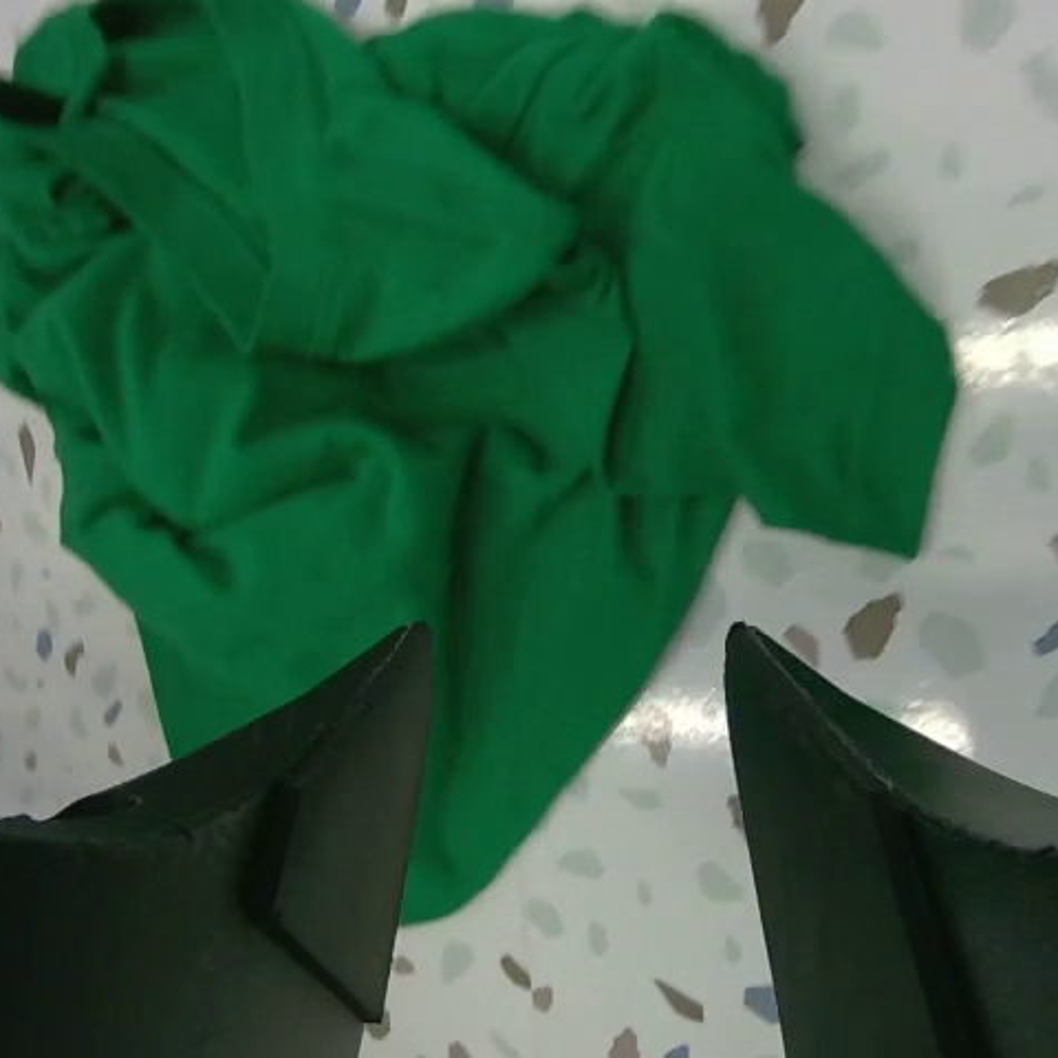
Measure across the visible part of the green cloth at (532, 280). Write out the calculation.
Real size ≈ 24.3 cm
Endpoints: (94, 567), (790, 113)
Apparent size = √((790 - 94)² + (567 - 113)²) = 831 px
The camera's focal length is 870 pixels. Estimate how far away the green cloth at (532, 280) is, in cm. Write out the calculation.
Depth = focal length · real size / apparent size = 870 · 24.3 / 831 = 25.4 cm
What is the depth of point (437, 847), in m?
0.302
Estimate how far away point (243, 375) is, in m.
0.262
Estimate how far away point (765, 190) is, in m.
0.215
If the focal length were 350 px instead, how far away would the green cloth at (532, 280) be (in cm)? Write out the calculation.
Depth = focal length · real size / apparent size = 350 · 24.3 / 831 = 10.2 cm
